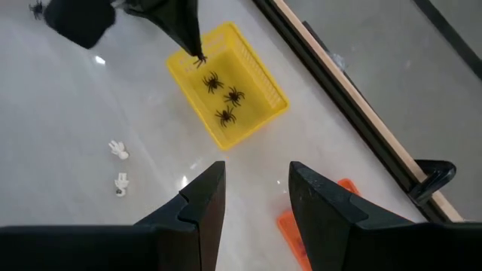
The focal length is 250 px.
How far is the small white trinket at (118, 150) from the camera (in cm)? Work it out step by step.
Physical span: about 3.2 cm
Edge pixels: (114, 141), (123, 159)
Span in the image = sqrt((123 - 114)^2 + (159 - 141)^2) = 20 px
Distance from the camera = focal length * physical span / span in the image = 250 * 3.2 / 20 = 40.0 cm
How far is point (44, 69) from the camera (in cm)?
39.7
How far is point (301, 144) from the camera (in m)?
0.38
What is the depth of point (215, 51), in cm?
37.8
